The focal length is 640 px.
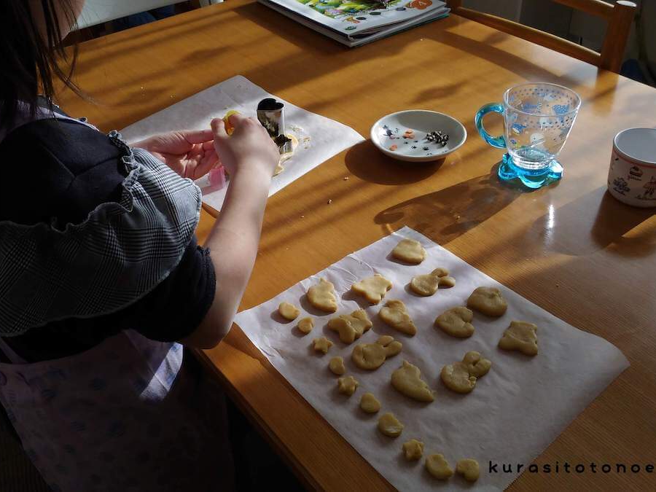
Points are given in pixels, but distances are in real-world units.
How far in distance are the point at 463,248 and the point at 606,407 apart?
0.28 meters

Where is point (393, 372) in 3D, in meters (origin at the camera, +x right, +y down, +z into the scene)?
(0.07, 0.14, 0.71)

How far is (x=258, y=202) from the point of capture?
842mm

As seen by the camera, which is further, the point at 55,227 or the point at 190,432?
the point at 190,432

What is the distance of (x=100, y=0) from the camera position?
61.0 inches

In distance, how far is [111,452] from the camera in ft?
2.74

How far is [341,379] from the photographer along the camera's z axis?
2.27ft

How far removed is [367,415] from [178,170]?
0.52 m

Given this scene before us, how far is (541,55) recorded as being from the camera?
4.20 feet

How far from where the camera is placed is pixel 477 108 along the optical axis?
1139mm

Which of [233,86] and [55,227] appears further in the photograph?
[233,86]

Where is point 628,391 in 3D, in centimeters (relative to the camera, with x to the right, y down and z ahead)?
(31, 15, 67)

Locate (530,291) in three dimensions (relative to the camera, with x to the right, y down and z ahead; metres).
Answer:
(0.25, 0.06, 0.79)

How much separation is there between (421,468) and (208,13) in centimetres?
125

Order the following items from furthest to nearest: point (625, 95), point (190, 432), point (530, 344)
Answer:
point (625, 95), point (190, 432), point (530, 344)

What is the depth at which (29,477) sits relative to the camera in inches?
36.1

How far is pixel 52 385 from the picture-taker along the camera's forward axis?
0.76m

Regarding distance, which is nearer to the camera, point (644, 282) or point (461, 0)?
point (644, 282)

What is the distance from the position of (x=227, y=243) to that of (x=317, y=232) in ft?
0.55

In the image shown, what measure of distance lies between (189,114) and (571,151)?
652 millimetres

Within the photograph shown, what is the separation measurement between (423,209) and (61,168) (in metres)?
0.52

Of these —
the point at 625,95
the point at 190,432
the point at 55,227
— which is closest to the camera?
the point at 55,227

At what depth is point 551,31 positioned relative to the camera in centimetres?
263
